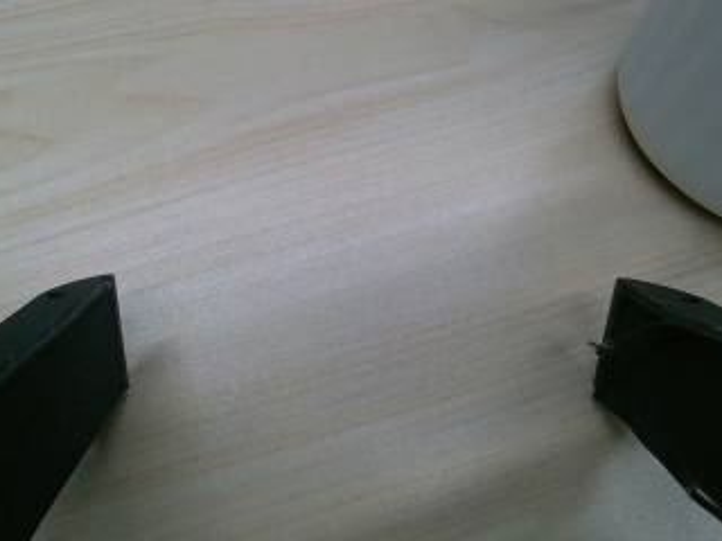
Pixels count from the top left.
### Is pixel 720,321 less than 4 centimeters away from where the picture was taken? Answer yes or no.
No

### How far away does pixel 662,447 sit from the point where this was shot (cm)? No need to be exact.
8

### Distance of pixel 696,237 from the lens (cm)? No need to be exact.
12

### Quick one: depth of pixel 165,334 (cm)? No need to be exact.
10

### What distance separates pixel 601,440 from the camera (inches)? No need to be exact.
4

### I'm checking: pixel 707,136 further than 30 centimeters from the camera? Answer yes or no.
No

